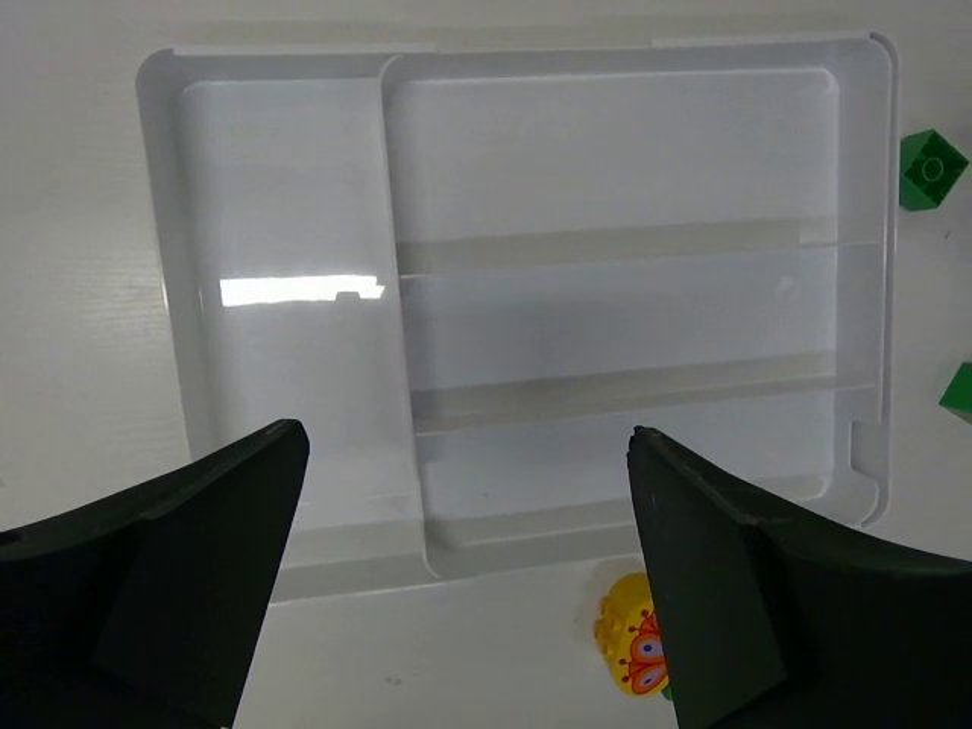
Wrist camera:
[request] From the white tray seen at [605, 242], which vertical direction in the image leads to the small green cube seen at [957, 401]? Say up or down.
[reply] down
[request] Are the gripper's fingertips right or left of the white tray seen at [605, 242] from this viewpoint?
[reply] left
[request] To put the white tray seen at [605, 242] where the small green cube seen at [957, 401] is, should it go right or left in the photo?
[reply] right
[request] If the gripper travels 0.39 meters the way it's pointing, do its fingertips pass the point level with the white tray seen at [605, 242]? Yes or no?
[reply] yes
